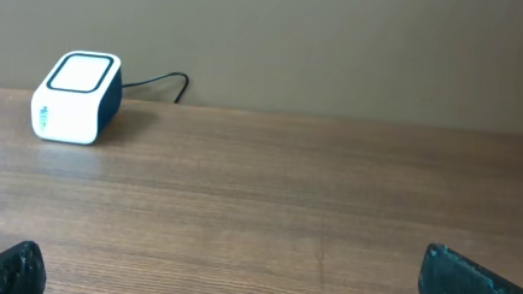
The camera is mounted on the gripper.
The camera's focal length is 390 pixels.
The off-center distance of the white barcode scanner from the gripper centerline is 20.0cm to the left.
